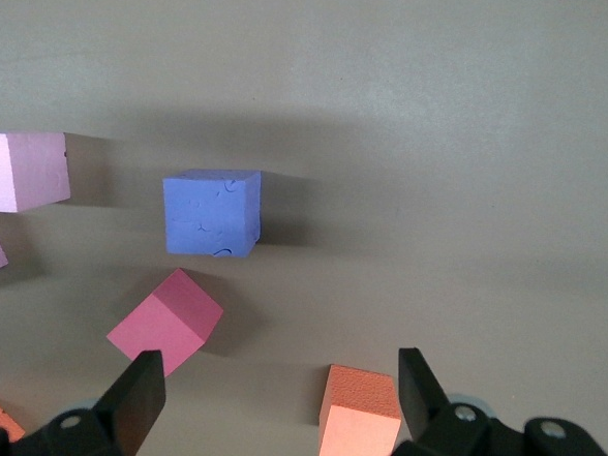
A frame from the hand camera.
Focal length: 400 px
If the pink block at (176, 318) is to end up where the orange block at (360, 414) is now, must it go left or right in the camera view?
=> right
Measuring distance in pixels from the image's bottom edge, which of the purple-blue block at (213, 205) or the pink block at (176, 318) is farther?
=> the purple-blue block
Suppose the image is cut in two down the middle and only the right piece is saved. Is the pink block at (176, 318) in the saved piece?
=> no
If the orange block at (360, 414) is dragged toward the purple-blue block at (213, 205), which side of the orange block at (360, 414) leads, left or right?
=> left
